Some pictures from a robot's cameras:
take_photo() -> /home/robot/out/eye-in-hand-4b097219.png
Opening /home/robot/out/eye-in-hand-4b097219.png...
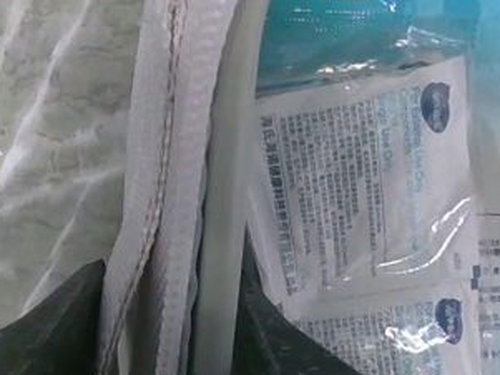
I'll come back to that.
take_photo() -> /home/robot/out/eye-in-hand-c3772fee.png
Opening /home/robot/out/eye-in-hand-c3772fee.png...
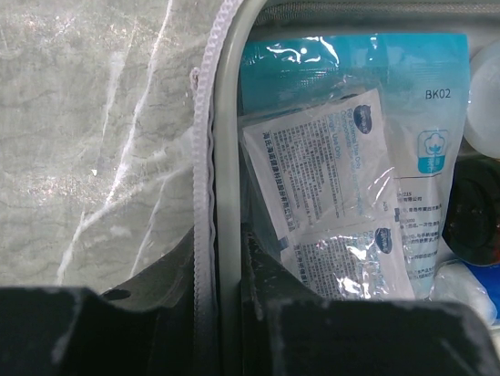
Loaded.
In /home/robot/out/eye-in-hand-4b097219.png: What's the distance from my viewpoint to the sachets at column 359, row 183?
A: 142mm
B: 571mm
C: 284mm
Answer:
A
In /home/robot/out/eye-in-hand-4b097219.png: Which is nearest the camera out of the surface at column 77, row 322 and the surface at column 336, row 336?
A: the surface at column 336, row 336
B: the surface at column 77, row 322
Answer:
B
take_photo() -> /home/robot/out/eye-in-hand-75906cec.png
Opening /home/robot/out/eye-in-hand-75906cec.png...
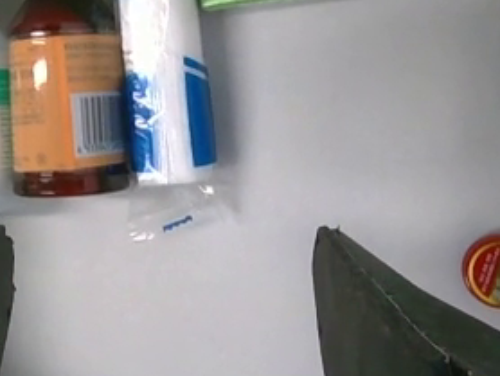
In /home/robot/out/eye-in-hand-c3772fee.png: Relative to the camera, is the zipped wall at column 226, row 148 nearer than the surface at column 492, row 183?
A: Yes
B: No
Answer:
A
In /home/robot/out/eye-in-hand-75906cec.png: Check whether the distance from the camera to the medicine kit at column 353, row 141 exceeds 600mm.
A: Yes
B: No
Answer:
B
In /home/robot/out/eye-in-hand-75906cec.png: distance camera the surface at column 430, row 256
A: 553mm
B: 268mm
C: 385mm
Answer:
B
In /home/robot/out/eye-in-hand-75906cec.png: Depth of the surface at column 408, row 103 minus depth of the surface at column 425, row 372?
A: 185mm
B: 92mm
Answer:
A
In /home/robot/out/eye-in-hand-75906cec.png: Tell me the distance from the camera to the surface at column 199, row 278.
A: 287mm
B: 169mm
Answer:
A
